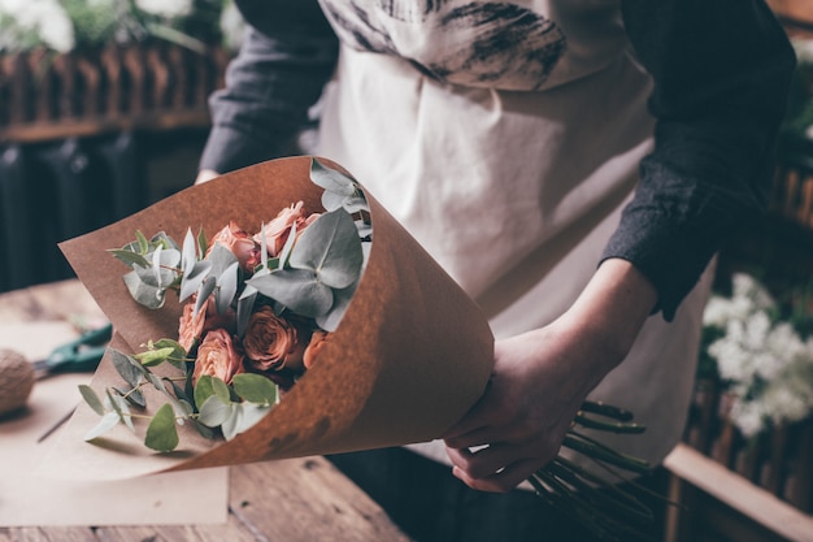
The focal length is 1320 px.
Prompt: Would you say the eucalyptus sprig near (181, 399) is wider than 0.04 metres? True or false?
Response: true

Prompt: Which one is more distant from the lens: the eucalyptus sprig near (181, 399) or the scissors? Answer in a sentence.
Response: It would be the scissors.

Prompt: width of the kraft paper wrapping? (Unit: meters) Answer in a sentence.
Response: I'd say 0.287 metres.

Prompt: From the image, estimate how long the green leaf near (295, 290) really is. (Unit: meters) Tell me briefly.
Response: Approximately 0.063 metres.

